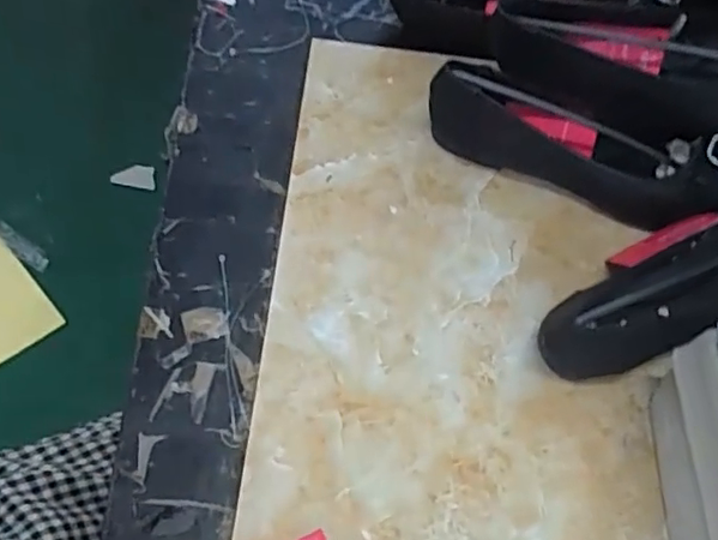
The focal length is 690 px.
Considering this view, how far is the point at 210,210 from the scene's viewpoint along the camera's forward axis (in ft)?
1.714

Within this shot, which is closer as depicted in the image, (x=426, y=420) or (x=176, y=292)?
(x=426, y=420)

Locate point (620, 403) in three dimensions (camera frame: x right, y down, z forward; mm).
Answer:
(175, 89, 452)

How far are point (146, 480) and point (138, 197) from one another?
3.545 ft

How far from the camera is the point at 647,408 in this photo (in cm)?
45.2

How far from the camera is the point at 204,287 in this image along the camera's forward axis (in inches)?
19.21

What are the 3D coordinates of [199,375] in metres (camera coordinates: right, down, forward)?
(-0.105, 0.070, 0.458)

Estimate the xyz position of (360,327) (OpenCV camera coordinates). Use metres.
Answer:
(0.001, 0.039, 0.470)

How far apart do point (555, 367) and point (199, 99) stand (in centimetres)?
35.1

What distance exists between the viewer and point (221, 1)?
24.79 inches

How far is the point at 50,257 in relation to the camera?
4.517ft

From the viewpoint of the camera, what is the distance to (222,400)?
448mm

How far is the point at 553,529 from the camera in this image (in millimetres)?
405

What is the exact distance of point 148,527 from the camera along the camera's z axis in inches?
15.96

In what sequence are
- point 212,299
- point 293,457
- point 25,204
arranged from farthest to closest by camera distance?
point 25,204 → point 212,299 → point 293,457

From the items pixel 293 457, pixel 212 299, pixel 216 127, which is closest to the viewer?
pixel 293 457

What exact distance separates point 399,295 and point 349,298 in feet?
0.116

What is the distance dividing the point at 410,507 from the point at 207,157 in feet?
1.007

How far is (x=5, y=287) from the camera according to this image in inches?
50.17

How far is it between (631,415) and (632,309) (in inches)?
3.17

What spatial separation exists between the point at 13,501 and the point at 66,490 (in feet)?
0.113

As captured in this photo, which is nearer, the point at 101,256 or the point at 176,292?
the point at 176,292
